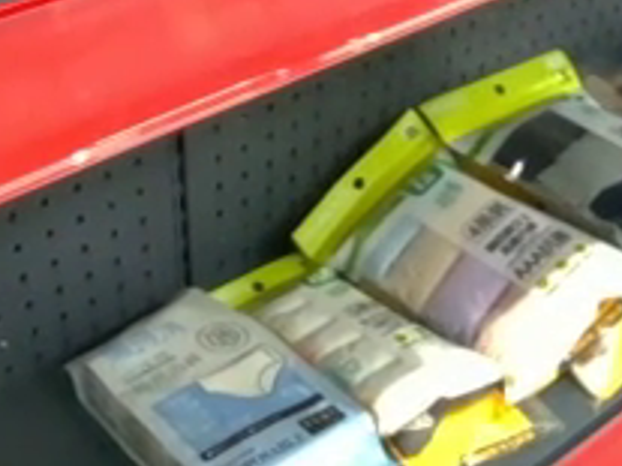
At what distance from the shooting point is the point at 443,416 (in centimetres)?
65.3

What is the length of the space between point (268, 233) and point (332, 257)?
0.057 metres

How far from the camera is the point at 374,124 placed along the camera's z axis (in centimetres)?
83.0

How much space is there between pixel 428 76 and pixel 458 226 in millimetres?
166

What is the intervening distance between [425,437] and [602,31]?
51.2cm

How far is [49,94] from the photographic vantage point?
9.03 inches

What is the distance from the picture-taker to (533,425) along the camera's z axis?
2.180ft

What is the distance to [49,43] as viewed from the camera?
0.227 m

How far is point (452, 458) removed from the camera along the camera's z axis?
639 millimetres

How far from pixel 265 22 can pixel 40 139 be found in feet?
0.226

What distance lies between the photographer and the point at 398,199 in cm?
77.6

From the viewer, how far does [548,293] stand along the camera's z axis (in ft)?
2.215

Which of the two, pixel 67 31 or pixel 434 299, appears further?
pixel 434 299

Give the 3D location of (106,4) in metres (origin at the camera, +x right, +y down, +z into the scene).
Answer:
(-0.048, -0.052, 0.234)

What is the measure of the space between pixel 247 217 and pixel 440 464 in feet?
0.856

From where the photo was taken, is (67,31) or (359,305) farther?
(359,305)

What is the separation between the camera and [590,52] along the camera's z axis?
98.1cm

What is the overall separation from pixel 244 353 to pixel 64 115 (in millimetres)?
441

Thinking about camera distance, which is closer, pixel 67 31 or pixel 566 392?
pixel 67 31

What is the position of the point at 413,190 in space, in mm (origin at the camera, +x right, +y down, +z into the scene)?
(78, -29, 776)

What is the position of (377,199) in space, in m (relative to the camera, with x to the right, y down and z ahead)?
(0.052, -0.023, 0.798)
